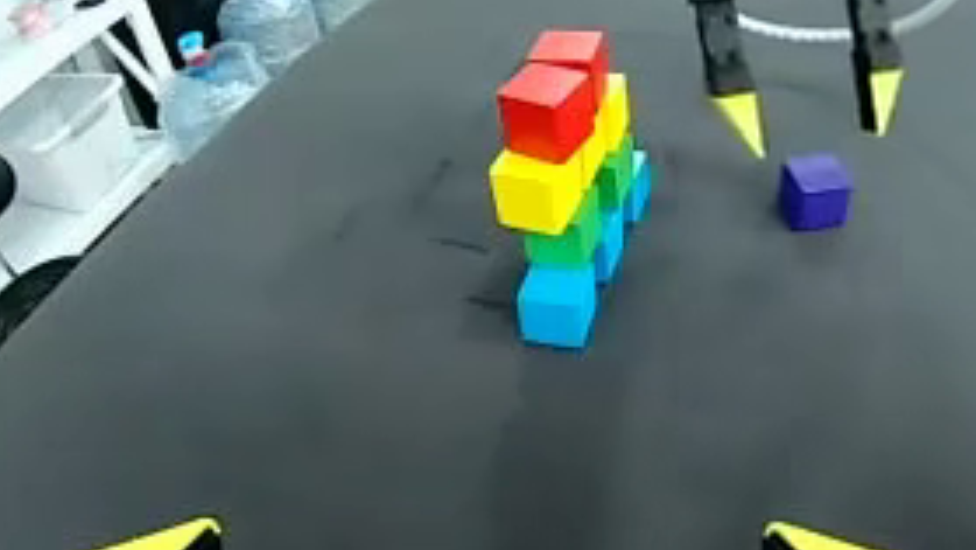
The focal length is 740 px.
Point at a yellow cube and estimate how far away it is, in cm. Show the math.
Position in the image: (536, 194)
Edge pixels: (495, 194), (586, 190)
Apparent span = sqrt((586 - 495)^2 + (194 - 190)^2) = 91 px
Actual span ≈ 4.1 cm
Depth = focal length * actual span / apparent span = 740 * 4.1 / 91 = 33.3 cm
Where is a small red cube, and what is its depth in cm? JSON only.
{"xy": [561, 47], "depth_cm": 33.0}
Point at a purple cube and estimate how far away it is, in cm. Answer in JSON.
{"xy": [816, 187], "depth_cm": 36.8}
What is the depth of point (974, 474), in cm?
26.2
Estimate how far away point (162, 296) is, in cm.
43.4
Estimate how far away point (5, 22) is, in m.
1.588
